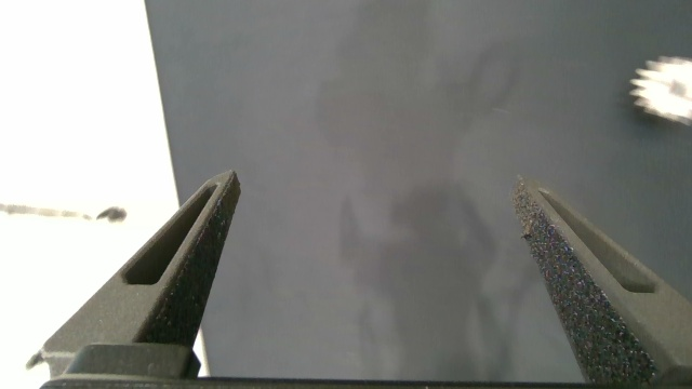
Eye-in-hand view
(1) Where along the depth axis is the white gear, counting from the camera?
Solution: ~9.7 inches
